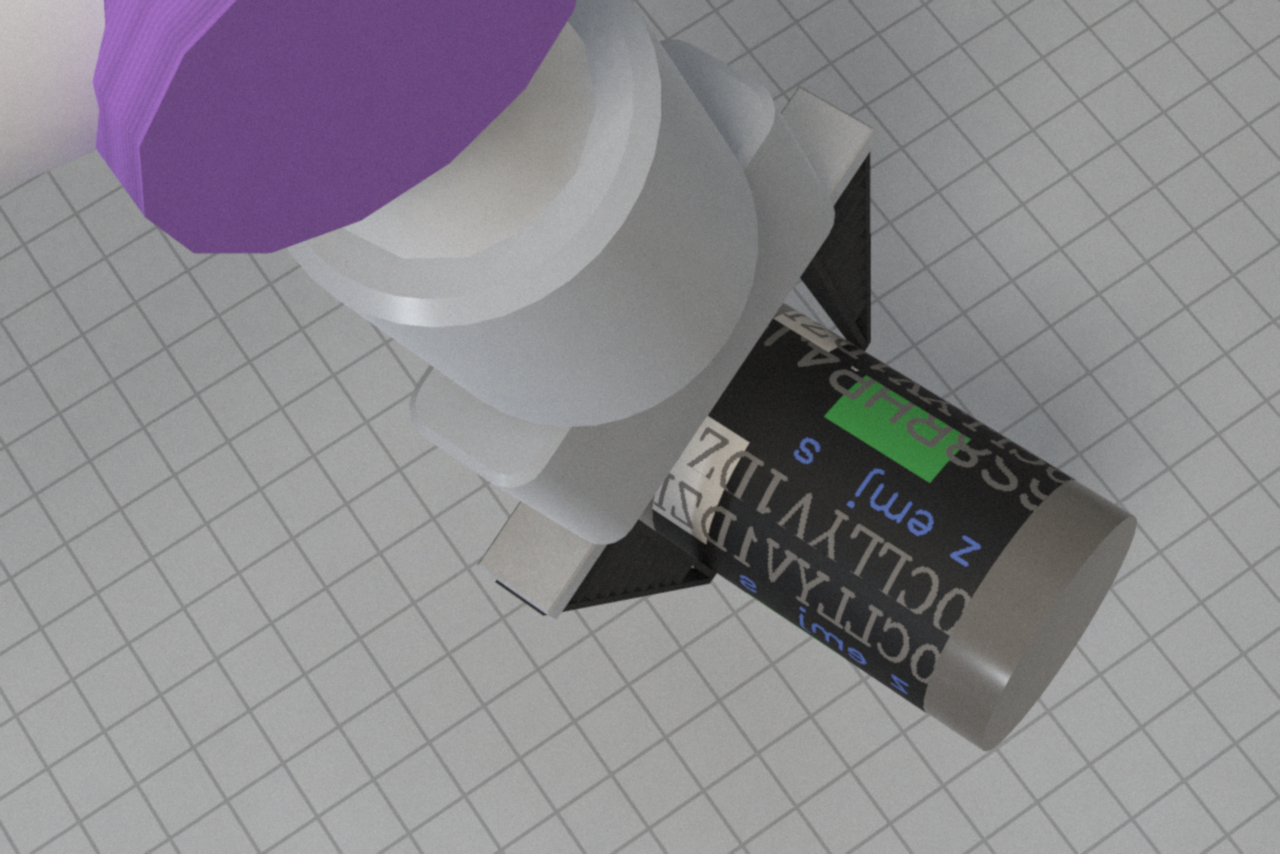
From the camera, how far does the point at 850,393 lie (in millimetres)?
486

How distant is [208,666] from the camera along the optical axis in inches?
27.00

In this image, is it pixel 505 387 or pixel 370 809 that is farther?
pixel 370 809

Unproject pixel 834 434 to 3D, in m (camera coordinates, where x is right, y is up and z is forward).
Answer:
(0.042, -0.002, 0.480)

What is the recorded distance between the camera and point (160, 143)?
214 mm

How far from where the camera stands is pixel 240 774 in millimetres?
673

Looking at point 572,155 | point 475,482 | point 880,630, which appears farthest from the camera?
point 475,482

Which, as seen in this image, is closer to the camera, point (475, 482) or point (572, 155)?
point (572, 155)

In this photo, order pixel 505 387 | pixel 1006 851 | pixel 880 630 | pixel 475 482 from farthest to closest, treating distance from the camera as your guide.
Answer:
pixel 475 482, pixel 1006 851, pixel 880 630, pixel 505 387

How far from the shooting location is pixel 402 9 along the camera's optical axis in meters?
0.221

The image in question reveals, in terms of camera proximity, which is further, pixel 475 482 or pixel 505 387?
pixel 475 482

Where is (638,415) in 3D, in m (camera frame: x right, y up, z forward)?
(0.000, 0.002, 0.383)

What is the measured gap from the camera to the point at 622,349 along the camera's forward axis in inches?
12.82

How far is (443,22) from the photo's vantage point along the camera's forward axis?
228mm

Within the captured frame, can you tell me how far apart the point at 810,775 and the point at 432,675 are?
118 millimetres

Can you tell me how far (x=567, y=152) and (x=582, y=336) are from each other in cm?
3.3

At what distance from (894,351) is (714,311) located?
38.3 centimetres

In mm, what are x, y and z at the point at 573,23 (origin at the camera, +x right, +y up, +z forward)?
(-9, 54, 300)

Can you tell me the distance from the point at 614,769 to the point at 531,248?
0.397 meters

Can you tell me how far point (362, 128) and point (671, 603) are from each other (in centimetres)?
46.4

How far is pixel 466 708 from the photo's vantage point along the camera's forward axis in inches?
26.73

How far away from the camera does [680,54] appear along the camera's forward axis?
14.50 inches

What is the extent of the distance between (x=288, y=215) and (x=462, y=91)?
0.023 m
